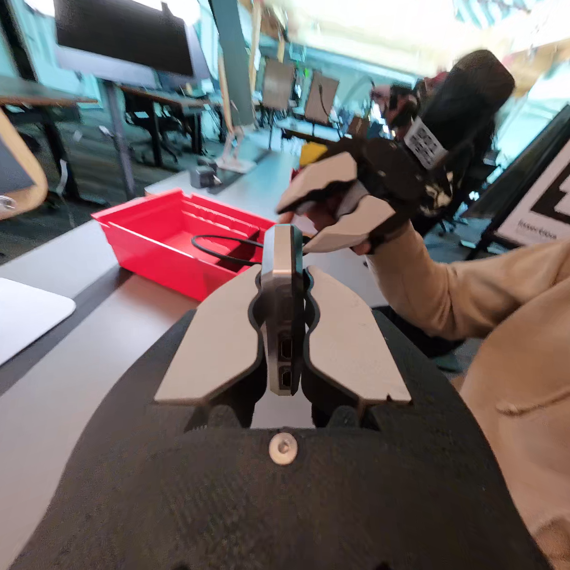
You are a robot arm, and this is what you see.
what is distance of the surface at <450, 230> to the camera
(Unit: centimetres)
~328.9 cm

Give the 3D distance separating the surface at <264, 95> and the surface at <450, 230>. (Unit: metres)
~2.883 m

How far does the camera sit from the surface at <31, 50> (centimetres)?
~346.8 cm

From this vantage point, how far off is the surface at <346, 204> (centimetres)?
~23.8 cm

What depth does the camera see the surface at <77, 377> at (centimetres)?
~29.8 cm

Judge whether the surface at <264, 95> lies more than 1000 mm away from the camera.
Yes

